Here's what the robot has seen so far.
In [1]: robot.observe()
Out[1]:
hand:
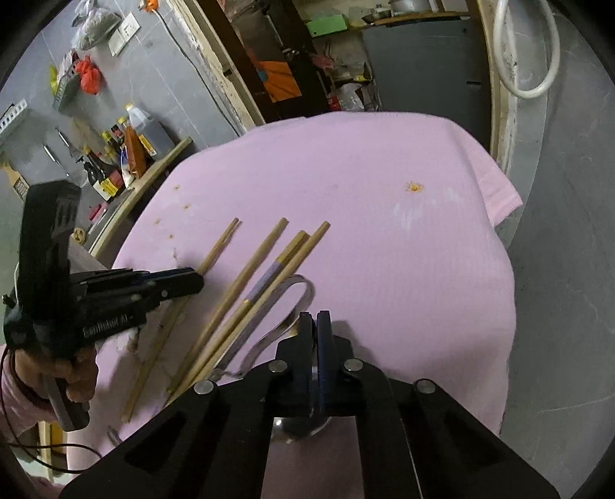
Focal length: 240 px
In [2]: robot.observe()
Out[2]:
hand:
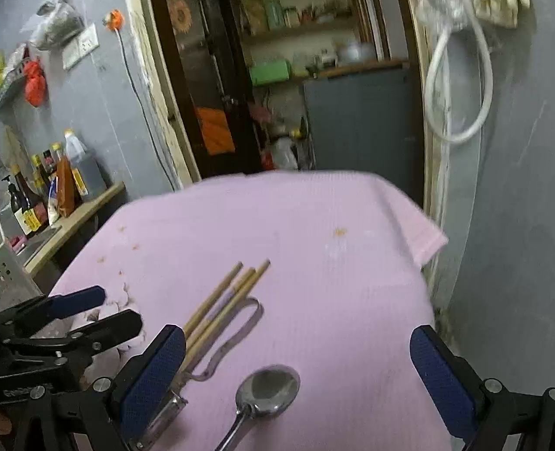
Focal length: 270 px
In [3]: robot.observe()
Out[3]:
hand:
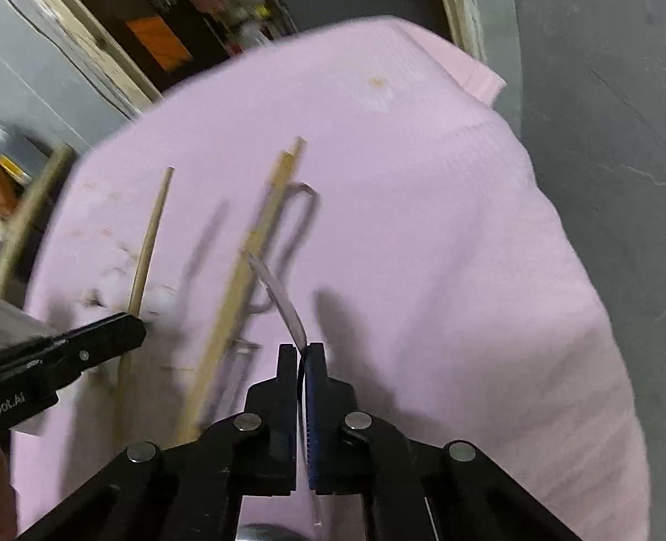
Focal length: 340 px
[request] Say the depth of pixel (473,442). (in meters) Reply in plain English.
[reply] Its depth is about 0.109 m.
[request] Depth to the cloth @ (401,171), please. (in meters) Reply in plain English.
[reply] Roughly 0.186 m from the viewpoint.
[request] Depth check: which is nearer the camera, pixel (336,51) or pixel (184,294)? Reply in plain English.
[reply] Pixel (184,294) is nearer.
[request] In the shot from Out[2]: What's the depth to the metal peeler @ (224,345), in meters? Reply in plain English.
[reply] Looks like 0.182 m.
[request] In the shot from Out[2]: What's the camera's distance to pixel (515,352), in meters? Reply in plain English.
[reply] Roughly 0.382 m.
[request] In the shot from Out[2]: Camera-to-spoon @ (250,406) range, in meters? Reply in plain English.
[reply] Somewhere near 0.133 m.
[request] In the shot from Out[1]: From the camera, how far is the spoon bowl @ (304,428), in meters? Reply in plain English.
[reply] Around 0.098 m.
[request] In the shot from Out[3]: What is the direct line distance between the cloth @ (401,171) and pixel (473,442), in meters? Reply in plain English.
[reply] Approximately 0.143 m.
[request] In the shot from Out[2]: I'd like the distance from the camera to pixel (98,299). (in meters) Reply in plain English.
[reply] Maybe 0.194 m.
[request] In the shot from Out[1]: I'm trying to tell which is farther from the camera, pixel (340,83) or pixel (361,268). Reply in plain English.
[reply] The more distant is pixel (340,83).
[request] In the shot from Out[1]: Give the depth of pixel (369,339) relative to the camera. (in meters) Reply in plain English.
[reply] Close to 0.118 m.
